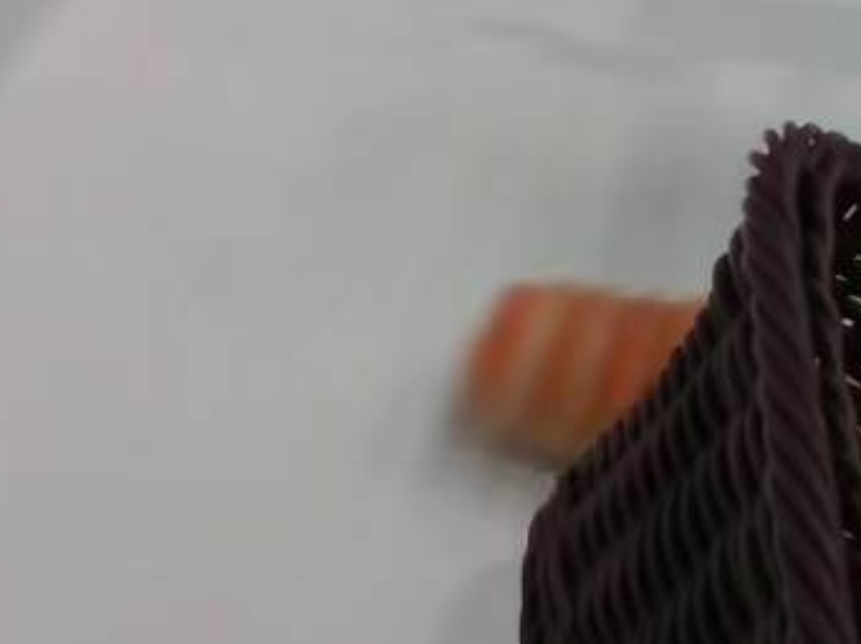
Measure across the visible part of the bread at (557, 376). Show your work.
Real size ≈ 7.4 cm
Edges: (513, 456), (607, 288)
Apparent size = √((607 - 513)² + (456 - 288)²) = 193 px
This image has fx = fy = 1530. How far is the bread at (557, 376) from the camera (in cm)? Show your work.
Depth = focal length · real size / apparent size = 1530 · 7.4 / 193 = 58.7 cm
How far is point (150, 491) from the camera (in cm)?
57.5
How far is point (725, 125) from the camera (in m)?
0.724
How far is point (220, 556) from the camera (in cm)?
55.1
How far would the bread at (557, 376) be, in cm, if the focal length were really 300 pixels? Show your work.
Depth = focal length · real size / apparent size = 300 · 7.4 / 193 = 11.5 cm
